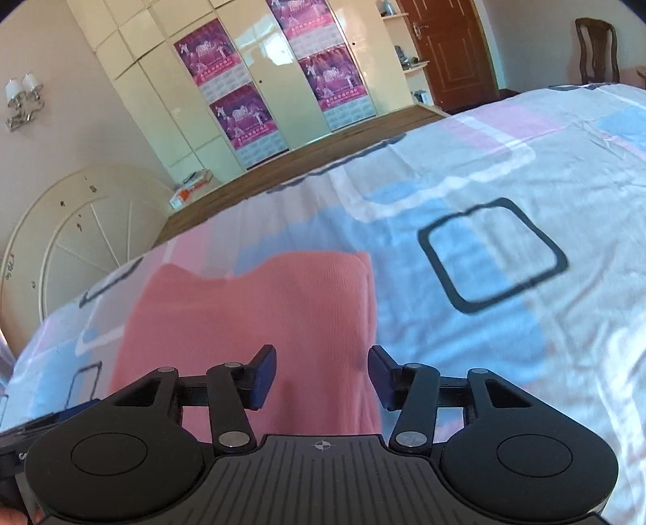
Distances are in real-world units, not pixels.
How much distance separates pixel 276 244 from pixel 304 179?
0.152 m

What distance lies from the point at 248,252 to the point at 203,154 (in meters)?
2.251

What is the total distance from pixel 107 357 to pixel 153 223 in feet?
5.792

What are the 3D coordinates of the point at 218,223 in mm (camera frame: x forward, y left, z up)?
(478, 176, 94)

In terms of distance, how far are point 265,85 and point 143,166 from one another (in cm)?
110.6

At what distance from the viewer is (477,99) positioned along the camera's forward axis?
96.72 inches

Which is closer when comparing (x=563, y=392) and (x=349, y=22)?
(x=563, y=392)

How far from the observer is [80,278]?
1.089 meters

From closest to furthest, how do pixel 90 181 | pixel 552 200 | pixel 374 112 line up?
pixel 552 200
pixel 90 181
pixel 374 112

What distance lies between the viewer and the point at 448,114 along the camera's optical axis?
132.4 cm

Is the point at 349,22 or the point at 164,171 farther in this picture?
the point at 164,171

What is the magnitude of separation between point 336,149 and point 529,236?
1481mm

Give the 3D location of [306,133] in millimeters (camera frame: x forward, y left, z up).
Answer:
(2177, 135, 1160)

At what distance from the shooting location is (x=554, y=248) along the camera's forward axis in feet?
0.609

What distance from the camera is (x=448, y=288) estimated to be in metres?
0.213

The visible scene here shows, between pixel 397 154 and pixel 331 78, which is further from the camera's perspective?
pixel 331 78

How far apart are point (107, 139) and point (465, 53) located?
3.255 m

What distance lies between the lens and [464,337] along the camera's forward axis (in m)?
0.181

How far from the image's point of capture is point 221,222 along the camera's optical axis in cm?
47.4

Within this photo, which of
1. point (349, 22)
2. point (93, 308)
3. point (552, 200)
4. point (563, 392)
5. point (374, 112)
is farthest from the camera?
point (374, 112)

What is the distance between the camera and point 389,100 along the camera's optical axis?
2.061 meters

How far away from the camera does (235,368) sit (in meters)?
0.094

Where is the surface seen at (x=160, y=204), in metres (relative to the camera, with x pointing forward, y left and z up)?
(1.948, 1.211, 0.556)
